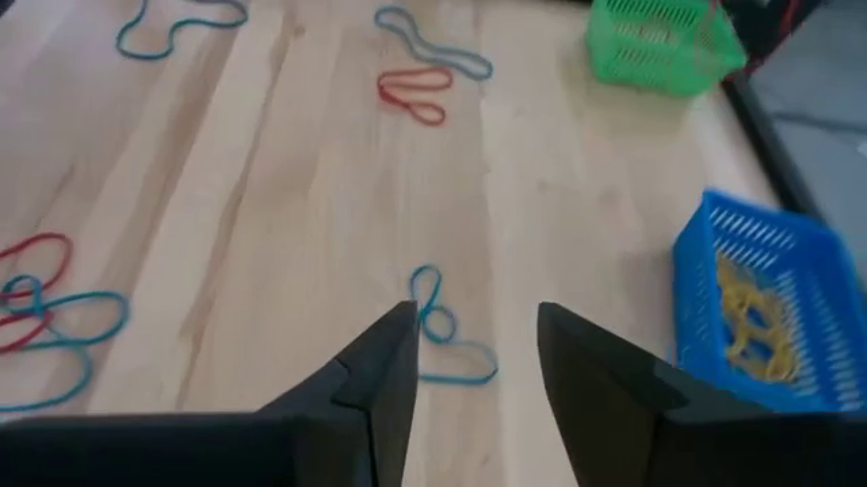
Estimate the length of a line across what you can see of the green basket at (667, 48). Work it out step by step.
Actual size: about 15.5 cm
Edge pixels: (589, 48), (741, 48)
Apparent size = 741 - 589 = 152 px
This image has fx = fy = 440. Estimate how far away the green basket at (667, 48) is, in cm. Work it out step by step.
Distance = focal length * actual size / apparent size = 440 * 15.5 / 152 = 44.9 cm
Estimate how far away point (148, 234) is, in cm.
29.2
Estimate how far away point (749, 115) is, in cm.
47.6
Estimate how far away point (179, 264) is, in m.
0.285
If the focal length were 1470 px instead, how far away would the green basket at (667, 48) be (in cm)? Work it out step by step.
Distance = focal length * actual size / apparent size = 1470 * 15.5 / 152 = 149.9 cm
